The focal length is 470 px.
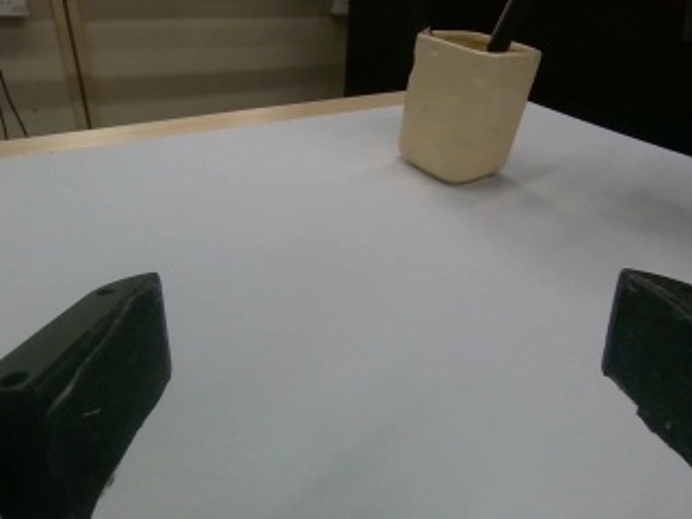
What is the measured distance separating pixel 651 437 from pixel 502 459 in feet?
0.248

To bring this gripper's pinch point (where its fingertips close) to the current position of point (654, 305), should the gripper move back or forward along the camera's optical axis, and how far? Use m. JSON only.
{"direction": "back", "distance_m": 0.033}

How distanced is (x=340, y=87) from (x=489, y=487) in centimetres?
190.3

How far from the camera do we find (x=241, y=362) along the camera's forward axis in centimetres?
21.8

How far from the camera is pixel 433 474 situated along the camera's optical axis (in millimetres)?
183

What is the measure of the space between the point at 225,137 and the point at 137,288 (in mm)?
381

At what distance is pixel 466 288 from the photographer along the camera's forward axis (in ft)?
0.936

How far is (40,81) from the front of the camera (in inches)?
48.65

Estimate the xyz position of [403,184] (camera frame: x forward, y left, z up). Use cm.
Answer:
(39.5, -4.8, 6.2)

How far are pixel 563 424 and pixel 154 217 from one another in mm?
267

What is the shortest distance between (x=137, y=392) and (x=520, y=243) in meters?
0.307

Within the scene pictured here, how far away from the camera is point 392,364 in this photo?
228 mm

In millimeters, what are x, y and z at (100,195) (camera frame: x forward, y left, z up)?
(325, 172, 45)

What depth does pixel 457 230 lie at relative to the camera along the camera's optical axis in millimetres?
344

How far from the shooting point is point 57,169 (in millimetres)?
348

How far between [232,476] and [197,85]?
5.173ft

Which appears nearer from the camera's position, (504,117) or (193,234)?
(193,234)

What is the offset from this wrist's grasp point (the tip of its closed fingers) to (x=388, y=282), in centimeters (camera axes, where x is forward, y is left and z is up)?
(16.8, -1.7, -0.6)

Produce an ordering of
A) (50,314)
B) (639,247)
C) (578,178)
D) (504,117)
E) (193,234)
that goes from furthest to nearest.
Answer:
(578,178) > (504,117) > (639,247) > (193,234) > (50,314)

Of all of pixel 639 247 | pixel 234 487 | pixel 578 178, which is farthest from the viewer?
pixel 578 178

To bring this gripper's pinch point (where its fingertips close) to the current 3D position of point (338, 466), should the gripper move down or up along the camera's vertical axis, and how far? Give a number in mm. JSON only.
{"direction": "down", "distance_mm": 72}

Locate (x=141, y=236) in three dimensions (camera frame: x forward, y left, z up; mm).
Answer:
(290, 128, 14)

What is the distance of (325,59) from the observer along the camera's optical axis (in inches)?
70.69

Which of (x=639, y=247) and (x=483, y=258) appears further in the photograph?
(x=639, y=247)

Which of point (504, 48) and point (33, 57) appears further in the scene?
point (33, 57)

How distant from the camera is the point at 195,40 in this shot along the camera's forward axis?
1.456 meters

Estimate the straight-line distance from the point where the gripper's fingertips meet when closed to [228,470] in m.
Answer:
0.107
